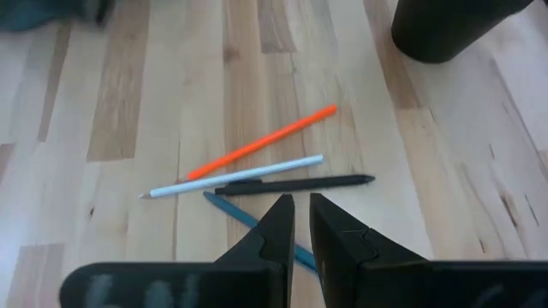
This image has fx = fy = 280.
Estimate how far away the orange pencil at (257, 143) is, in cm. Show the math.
Real span ≈ 16.2 cm
Opposite edges: (188, 177), (335, 107)
Apparent span = √((335 - 188)² + (177 - 107)²) = 163 px
Distance from the camera = focal length · real span / apparent span = 280 · 16.2 / 163 = 27.8 cm
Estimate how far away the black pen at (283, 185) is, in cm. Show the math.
Real span ≈ 14.7 cm
Opposite edges: (215, 190), (374, 179)
Apparent span = √((374 - 215)² + (190 - 179)²) = 159 px
Distance from the camera = focal length · real span / apparent span = 280 · 14.7 / 159 = 25.9 cm
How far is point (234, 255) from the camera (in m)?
0.06
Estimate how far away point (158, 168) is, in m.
0.27
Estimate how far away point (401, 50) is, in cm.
31.9
